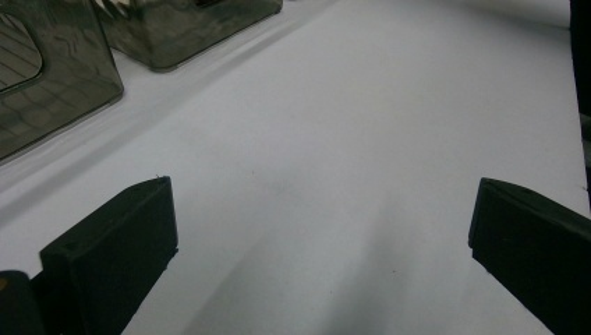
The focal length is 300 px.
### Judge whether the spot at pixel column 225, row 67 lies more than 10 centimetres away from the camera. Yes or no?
Yes

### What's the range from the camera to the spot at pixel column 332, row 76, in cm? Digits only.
22.7

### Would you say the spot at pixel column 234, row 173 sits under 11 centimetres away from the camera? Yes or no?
No

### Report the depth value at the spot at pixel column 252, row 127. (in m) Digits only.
0.181

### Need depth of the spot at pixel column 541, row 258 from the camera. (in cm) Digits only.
6.2

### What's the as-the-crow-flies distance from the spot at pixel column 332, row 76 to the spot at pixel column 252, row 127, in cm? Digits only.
8.4

